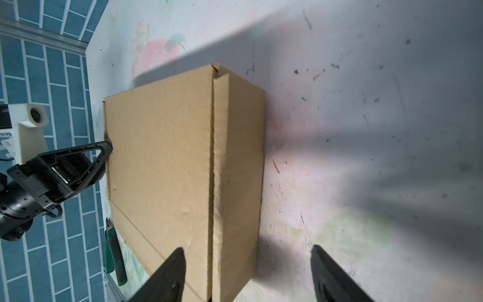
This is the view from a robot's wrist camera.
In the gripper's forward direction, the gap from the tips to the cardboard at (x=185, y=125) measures 71 mm.
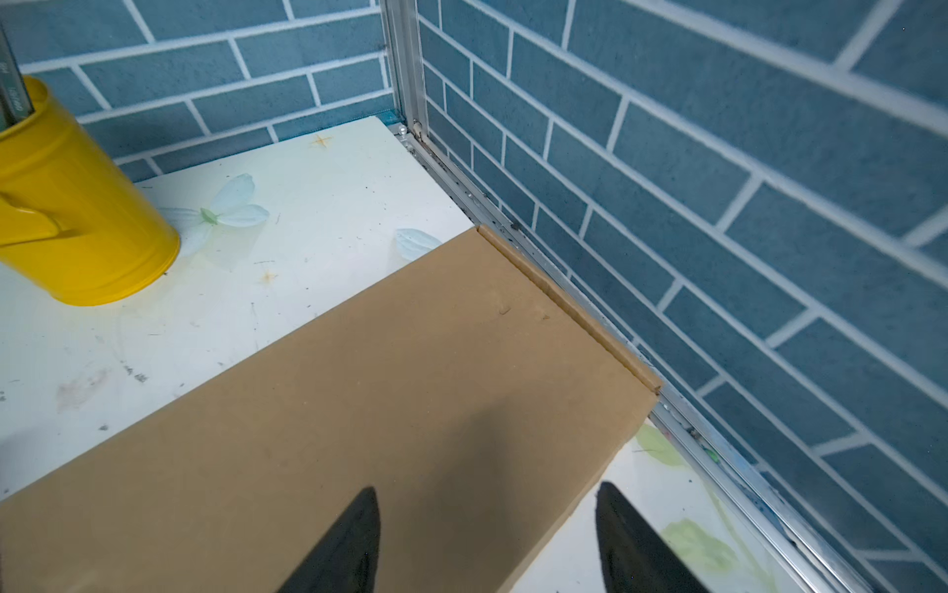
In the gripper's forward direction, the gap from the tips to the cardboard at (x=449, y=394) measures 80 mm.
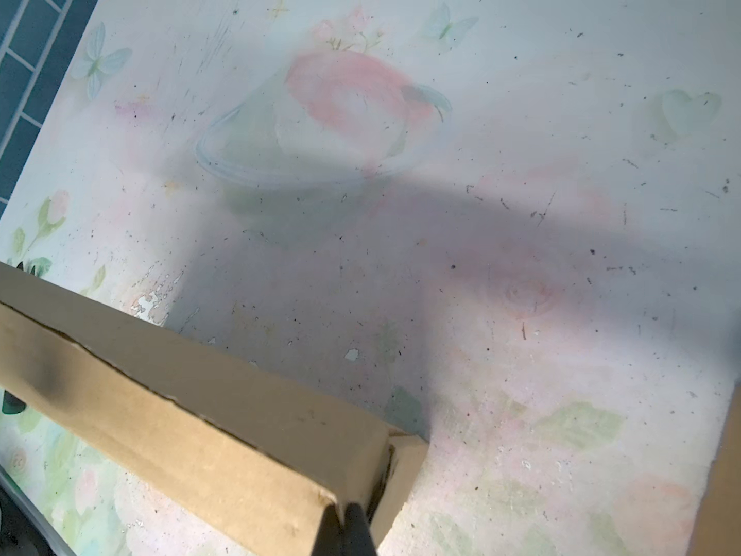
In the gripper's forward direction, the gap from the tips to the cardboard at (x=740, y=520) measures 55 mm.
